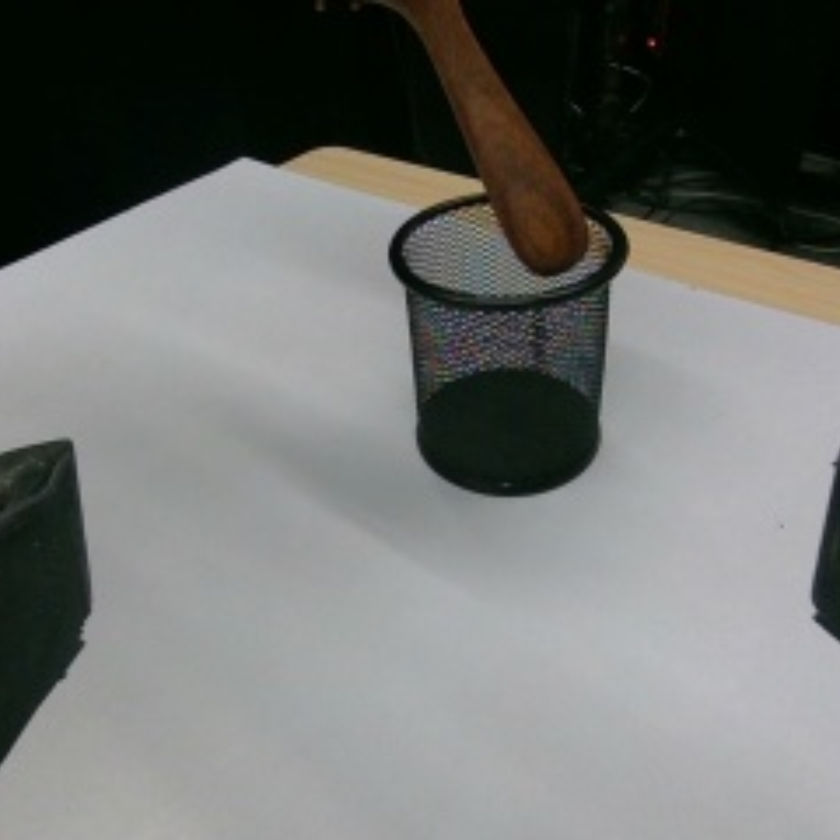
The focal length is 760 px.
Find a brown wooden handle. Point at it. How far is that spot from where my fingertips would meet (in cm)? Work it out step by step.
Where the fingertips would meet: pixel (440, 463), depth ≈ 11.2 cm
Brown wooden handle: pixel (533, 201), depth ≈ 26.1 cm
Forward = object depth − fingertip depth = 26.1 − 11.2 = 14.9 cm
Right of the fingertips ≈ 4.4 cm
Down from the fingertips ≈ -8.1 cm
Distance = √(forward² + right² + down²) = √(14.9² + 4.4² + (-8.1)²) = 17.5 cm
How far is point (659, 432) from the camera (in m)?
0.342
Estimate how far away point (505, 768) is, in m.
0.235
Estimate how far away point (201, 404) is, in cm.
39.3
